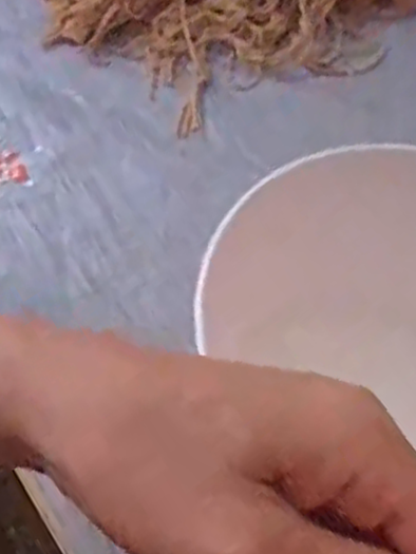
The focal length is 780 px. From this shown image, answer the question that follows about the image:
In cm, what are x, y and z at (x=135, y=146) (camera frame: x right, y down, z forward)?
(-4.8, -8.6, 51.2)

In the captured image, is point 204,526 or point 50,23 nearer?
point 204,526

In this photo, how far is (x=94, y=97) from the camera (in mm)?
526

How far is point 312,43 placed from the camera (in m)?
0.542

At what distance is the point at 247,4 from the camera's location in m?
0.550

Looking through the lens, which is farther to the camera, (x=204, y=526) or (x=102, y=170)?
(x=102, y=170)

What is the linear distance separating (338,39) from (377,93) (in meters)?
0.048

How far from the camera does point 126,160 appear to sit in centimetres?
50.8

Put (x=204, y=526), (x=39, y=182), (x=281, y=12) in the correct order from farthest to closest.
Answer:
1. (x=281, y=12)
2. (x=39, y=182)
3. (x=204, y=526)

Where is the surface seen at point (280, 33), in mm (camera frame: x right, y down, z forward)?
(50, -170, 546)

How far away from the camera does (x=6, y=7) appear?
55.3 centimetres

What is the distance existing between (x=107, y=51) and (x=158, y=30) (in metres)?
0.039

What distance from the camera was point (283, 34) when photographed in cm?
54.5

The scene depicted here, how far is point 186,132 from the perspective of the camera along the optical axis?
515 mm

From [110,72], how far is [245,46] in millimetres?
96

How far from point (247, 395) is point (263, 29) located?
1.310ft

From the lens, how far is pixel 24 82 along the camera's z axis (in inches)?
20.75

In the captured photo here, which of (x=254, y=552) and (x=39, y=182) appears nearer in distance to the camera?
(x=254, y=552)

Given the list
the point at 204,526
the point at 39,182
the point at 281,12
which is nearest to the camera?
the point at 204,526

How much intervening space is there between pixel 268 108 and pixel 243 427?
361mm

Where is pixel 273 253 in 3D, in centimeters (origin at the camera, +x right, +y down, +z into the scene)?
(3.4, -1.2, 40.2)

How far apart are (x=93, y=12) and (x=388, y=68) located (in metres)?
0.208

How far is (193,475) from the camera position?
0.636 ft
